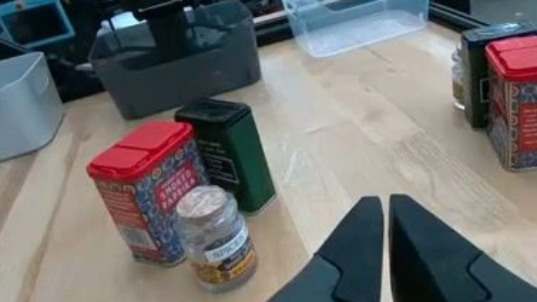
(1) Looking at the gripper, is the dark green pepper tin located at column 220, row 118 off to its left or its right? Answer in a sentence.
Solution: From the hand's current position, the dark green pepper tin located at column 220, row 118 is to the left.
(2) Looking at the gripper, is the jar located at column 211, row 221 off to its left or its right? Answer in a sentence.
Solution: From the hand's current position, the jar located at column 211, row 221 is to the left.
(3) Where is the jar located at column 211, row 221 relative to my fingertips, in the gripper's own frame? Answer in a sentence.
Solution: The hand-frame displacement from the fingertips to the jar located at column 211, row 221 is 8.5 cm to the left, 8.8 cm down and 14.0 cm forward.
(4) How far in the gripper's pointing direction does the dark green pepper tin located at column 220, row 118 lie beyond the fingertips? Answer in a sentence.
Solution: To be level with the dark green pepper tin located at column 220, row 118, the gripper must still advance 20.8 cm.
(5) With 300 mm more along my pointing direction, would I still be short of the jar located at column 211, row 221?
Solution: No
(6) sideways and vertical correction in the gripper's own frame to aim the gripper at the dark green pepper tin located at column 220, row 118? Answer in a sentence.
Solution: To line the gripper up with the dark green pepper tin located at column 220, row 118 in its own frame, it should move 9.3 cm to the left and 4.7 cm down.
